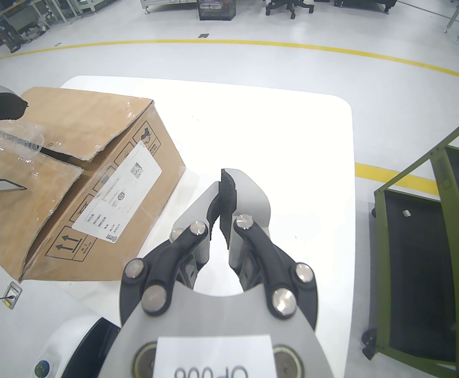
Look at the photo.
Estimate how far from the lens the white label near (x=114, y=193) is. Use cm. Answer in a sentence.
The white label near (x=114, y=193) has a depth from the camera of 20.9 centimeters.
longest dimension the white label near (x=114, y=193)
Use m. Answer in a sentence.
Measured along its longest side, the white label near (x=114, y=193) is about 0.124 meters.
